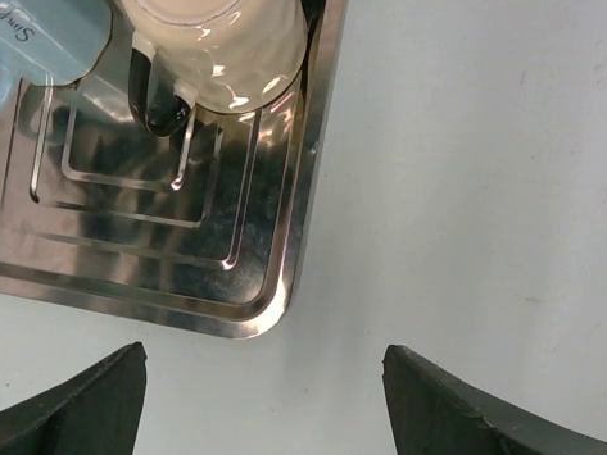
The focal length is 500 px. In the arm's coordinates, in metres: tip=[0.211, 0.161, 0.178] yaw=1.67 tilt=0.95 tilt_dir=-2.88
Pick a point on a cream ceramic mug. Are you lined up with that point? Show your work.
Cream ceramic mug: pixel (231, 45)
Where the gripper would land if lowered vertically: (326, 337)
Offset right in the picture ≈ -0.035 m
Offset up in the picture ≈ 0.145 m
Picture right, in the arm's axes = (cos(yaw), sin(yaw)) = (cos(1.67), sin(1.67)) = (-0.099, 0.995)
Picture up, in the arm's axes = (-sin(yaw), cos(yaw)) = (-0.995, -0.099)
Move = offset right · picture right + offset up · picture up = -0.035 · (-0.099, 0.995) + 0.145 · (-0.995, -0.099) = (-0.141, -0.049) m
Goal = tip + move = (0.211, 0.161) + (-0.141, -0.049) = (0.070, 0.112) m
Length of the move = √((-0.141)² + (-0.049)²) = 0.149 m
Lined up (within 0.02 m)? 0.149 ≥ 0.02, so no
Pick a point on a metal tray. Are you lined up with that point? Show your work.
Metal tray: pixel (75, 209)
Where the gripper would land if lowered vertically: (326, 337)
Offset right in the picture ≈ -0.169 m
Offset up in the picture ≈ 0.088 m
Picture right, in the arm's axes = (cos(yaw), sin(yaw)) = (cos(1.67), sin(1.67)) = (-0.099, 0.995)
Picture up, in the arm's axes = (-sin(yaw), cos(yaw)) = (-0.995, -0.099)
Move = offset right · picture right + offset up · picture up = -0.169 · (-0.099, 0.995) + 0.088 · (-0.995, -0.099) = (-0.071, -0.177) m
Goal = tip + move = (0.211, 0.161) + (-0.071, -0.177) = (0.140, -0.016) m
Length of the move = √((-0.071)² + (-0.177)²) = 0.191 m
Lined up (within 0.02 m)? 0.191 ≥ 0.02, so no
